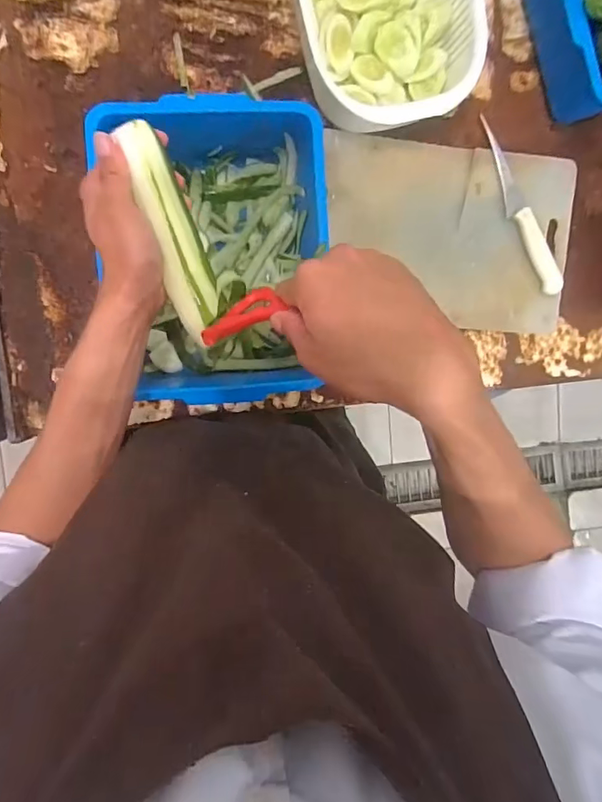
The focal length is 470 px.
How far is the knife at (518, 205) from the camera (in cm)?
60.5
